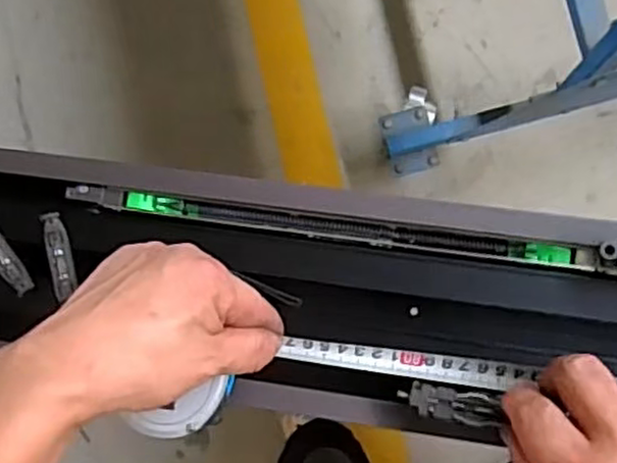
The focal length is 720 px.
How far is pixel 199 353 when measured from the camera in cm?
35.5

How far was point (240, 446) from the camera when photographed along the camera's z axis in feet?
4.247

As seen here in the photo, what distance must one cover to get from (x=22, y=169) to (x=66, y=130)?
934mm

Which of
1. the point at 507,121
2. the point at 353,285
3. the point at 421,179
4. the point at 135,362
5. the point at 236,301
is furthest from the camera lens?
the point at 421,179

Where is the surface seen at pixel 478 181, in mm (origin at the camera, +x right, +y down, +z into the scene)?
(309, -92, 1313)

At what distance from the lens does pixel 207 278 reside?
355 mm

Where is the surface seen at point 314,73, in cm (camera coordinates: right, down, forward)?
(1.1, -29.6, 134.6)

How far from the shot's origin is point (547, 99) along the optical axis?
45.34 inches

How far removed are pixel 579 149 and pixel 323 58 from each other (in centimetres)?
49.5

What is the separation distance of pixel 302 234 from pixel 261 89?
94.8 centimetres

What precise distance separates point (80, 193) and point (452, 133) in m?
0.844

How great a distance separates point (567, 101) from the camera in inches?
43.93

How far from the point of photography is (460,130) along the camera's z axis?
47.28 inches

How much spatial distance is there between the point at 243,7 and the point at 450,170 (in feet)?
1.642

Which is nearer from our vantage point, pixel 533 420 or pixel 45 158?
pixel 533 420

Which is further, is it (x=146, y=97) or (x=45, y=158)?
(x=146, y=97)

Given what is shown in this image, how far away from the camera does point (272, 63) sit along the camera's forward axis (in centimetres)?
135.6

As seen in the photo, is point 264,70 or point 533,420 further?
point 264,70

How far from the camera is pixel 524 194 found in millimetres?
1316

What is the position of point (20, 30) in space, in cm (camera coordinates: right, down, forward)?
(-57.0, -39.9, 140.6)

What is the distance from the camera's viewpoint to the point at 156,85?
1330 mm

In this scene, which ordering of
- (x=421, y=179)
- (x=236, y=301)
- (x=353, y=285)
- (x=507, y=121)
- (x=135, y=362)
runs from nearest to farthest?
(x=135, y=362), (x=236, y=301), (x=353, y=285), (x=507, y=121), (x=421, y=179)

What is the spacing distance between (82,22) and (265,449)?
0.886m
